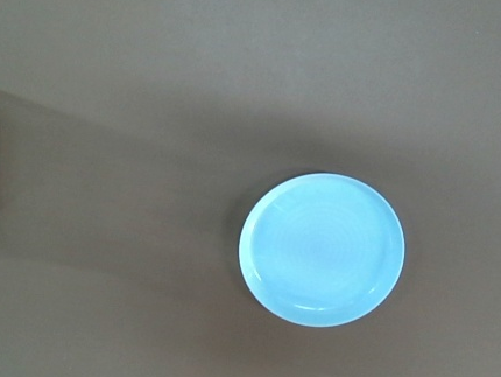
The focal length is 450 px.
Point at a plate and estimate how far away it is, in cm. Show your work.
Location: (323, 239)
Edges: (239, 249), (404, 249)
Size in pixels = 404 - 239 = 165 px
Actual size ≈ 18.6 cm
Depth = focal length * actual size / size in pixels = 450 * 18.6 / 165 = 50.7 cm
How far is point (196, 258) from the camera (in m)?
0.541
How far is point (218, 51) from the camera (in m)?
0.461
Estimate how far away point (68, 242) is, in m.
0.547
